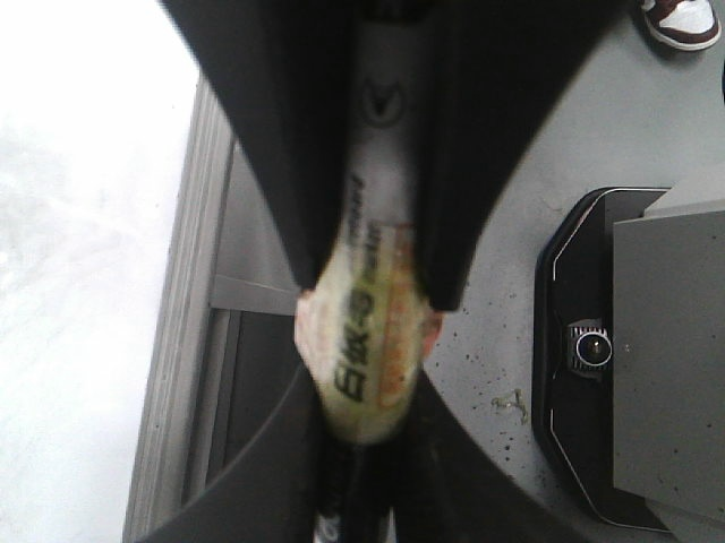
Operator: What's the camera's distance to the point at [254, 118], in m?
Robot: Approx. 0.068 m.
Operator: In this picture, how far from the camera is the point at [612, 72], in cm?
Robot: Approx. 104.6 cm.
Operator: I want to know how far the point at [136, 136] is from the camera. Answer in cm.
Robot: Approx. 22.5 cm.
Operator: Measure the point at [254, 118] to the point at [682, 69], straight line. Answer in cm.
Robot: Approx. 118.0 cm.
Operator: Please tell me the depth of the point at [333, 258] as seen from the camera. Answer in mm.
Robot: Approx. 87 mm.
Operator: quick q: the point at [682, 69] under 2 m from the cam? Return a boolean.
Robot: True
